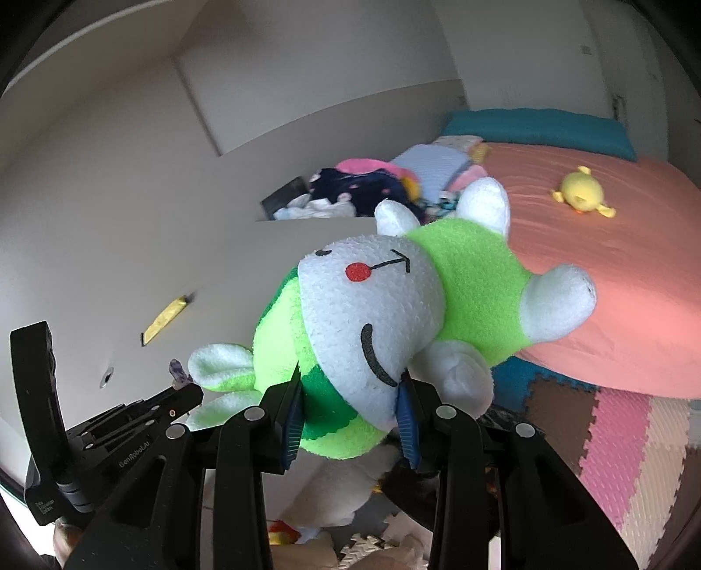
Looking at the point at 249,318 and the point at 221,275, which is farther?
the point at 221,275

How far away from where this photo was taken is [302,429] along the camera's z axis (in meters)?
0.088

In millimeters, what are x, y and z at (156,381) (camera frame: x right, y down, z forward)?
(-306, 134, 328)

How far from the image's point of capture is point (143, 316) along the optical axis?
0.494 m

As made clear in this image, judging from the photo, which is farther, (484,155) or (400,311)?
(484,155)

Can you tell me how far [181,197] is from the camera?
1.699 ft

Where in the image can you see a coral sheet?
(614, 272)

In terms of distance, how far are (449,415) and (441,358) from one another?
3.6 cm

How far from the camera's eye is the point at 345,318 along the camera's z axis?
0.093m

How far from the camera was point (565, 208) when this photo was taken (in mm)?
686

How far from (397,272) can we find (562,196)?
1.027 meters

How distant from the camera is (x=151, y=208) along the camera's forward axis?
0.466 metres

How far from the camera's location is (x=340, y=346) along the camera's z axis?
0.296 feet

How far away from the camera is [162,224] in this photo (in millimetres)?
498

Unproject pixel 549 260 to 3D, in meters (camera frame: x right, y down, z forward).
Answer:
(0.535, -0.096, 0.574)

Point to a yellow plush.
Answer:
(581, 193)

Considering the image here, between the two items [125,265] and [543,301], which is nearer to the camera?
[543,301]

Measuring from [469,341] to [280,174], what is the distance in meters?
0.756

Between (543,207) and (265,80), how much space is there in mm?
997
